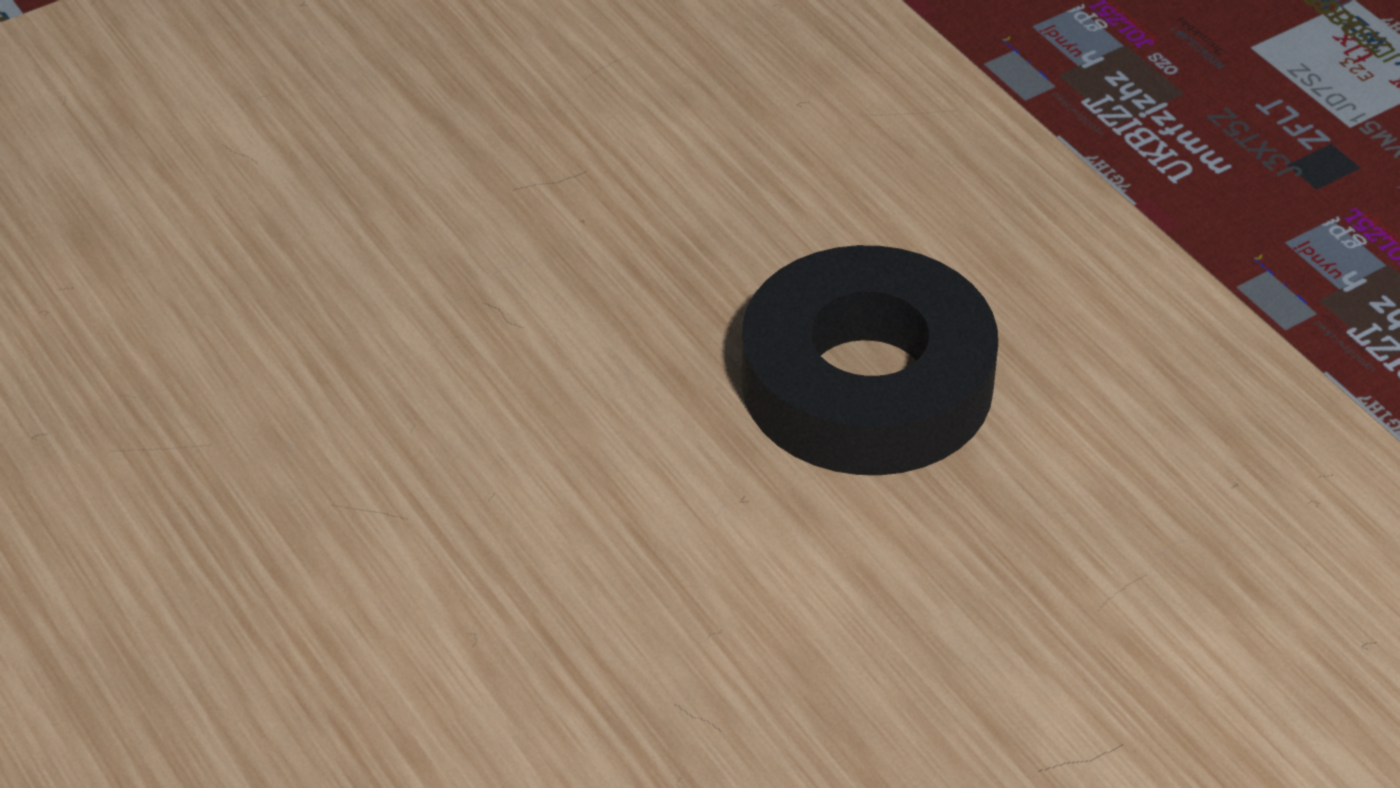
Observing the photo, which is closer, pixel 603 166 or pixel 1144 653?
pixel 1144 653

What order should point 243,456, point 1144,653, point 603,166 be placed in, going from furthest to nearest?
1. point 603,166
2. point 243,456
3. point 1144,653

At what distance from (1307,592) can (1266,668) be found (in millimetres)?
28

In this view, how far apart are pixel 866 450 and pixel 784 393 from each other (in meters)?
0.026

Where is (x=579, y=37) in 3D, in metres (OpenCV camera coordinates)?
(-0.038, -0.111, 0.862)

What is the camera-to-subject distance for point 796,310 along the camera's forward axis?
751 millimetres

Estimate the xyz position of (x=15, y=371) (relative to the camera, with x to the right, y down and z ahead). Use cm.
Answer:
(-18.9, -0.6, 76.2)

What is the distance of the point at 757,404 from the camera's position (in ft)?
2.432

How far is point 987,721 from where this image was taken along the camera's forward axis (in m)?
0.678

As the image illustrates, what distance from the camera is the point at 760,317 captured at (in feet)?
2.456

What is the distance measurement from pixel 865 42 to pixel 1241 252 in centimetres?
91.7

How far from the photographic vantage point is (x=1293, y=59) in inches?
73.21

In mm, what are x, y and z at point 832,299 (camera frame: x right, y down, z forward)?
(36, -26, 753)

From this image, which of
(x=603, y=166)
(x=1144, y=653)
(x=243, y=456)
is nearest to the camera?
(x=1144, y=653)

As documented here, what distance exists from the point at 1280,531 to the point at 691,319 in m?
0.173

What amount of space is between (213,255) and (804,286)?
17.3 centimetres

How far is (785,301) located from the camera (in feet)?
2.470

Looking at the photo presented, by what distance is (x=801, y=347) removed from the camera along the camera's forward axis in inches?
29.16

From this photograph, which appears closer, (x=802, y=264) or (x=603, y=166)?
(x=802, y=264)

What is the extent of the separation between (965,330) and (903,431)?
0.129 feet

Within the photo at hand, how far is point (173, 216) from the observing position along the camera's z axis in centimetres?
80.6

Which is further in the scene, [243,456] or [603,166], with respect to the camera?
[603,166]

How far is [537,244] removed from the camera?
0.797m
